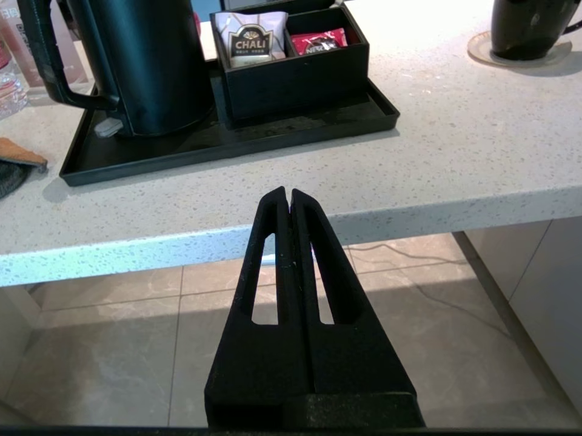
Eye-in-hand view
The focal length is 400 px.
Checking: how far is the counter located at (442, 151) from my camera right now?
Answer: approx. 412 millimeters
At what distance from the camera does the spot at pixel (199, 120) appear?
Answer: approx. 478 millimeters
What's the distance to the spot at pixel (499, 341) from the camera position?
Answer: approx. 1181 millimeters
